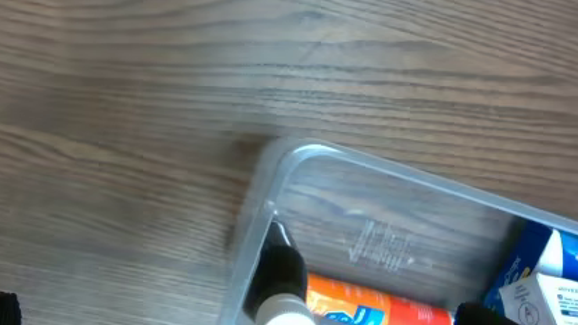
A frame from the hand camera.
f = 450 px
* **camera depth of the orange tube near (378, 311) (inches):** 13
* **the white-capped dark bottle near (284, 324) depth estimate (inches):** 9
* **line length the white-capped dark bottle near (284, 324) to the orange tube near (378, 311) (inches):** 5
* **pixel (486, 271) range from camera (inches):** 15
